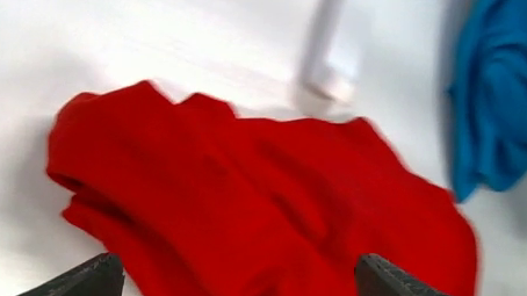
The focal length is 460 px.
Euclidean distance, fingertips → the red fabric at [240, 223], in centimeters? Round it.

6

